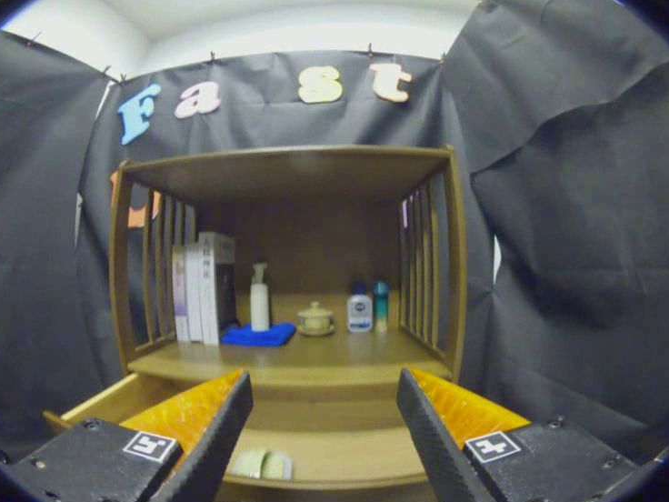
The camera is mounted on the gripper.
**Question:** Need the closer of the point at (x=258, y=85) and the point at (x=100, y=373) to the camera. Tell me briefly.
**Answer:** The point at (x=100, y=373), it seems.

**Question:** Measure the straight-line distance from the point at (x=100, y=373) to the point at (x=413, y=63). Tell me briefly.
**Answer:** I get 224 cm.

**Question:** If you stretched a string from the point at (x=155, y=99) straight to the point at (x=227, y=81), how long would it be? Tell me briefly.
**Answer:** Approximately 38 cm.

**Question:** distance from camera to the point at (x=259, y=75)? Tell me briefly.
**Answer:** It's 113 cm away.

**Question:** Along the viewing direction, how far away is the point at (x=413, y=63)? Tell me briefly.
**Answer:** Depth: 114 cm.

